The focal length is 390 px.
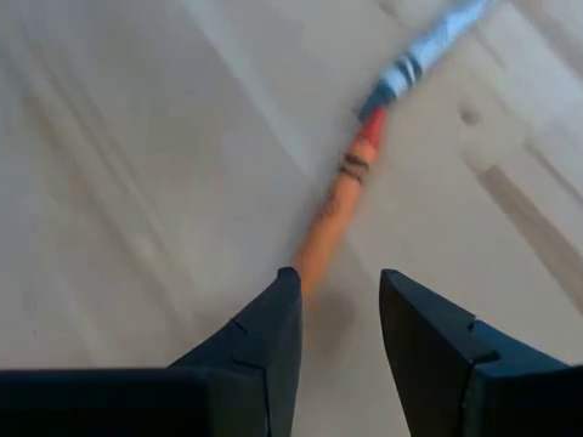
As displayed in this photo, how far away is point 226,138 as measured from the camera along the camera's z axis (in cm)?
13.5

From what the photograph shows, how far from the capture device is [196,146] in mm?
137

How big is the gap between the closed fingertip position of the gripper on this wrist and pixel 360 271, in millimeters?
15

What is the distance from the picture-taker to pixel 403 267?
120 millimetres

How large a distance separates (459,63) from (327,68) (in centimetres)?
4.3

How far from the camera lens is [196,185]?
13.5cm

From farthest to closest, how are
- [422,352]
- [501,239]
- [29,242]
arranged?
[29,242] → [501,239] → [422,352]

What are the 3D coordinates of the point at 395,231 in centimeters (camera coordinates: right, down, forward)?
(3.3, 0.4, 12.2)

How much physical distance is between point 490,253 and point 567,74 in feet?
0.204

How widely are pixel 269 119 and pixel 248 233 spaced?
3.9 cm

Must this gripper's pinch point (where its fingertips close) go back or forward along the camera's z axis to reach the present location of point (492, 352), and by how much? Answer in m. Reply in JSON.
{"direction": "back", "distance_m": 0.048}

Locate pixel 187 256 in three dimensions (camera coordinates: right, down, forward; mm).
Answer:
(-34, 13, 132)

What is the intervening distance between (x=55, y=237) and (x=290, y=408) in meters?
0.107

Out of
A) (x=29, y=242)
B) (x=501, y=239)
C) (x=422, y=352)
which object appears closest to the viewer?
(x=422, y=352)

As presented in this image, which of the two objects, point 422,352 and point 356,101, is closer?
point 422,352

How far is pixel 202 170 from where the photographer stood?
0.443ft

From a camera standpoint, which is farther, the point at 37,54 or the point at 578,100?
the point at 37,54

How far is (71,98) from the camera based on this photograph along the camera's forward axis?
0.147m

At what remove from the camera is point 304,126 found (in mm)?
131

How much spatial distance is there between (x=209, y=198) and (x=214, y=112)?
0.030 m

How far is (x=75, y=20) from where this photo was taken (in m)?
0.152

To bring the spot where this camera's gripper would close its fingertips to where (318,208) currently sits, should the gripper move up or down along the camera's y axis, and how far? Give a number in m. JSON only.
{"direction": "up", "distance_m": 0.022}

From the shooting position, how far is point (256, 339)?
6.5 centimetres

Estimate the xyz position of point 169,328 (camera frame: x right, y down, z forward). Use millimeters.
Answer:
(-40, 36, 130)

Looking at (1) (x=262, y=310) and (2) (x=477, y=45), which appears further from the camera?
(2) (x=477, y=45)

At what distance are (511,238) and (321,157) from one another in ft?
0.210

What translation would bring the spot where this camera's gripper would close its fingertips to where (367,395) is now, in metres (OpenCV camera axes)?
(0.007, 0.035, 0.008)
